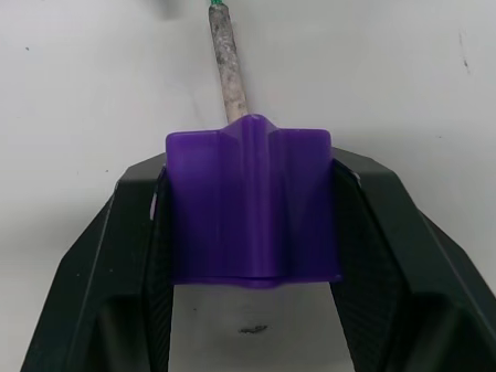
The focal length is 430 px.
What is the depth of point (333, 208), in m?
0.08
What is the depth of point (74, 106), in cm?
10.7
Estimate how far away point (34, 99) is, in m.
0.11
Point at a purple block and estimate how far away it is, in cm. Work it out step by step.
Position in the image: (250, 181)
Edges: (247, 116), (257, 287)
Size in pixels = sqrt((257 - 247)^2 + (287 - 116)^2) = 171 px
Actual size: about 2.9 cm
Distance from the camera = focal length * actual size / size in pixels = 430 * 2.9 / 171 = 7.3 cm
